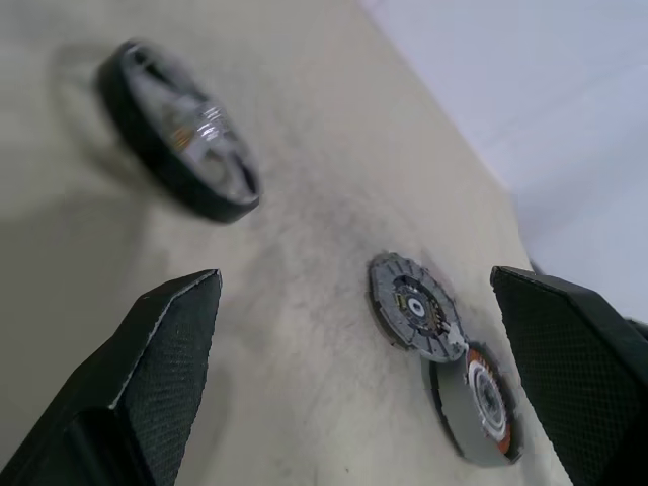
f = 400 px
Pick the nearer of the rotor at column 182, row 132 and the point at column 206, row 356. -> The point at column 206, row 356, I think.
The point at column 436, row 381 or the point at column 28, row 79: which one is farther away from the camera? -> It would be the point at column 436, row 381.
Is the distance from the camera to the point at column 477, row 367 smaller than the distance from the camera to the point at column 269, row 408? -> no
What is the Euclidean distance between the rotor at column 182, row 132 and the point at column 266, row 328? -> About 9.5 centimetres, straight-line.
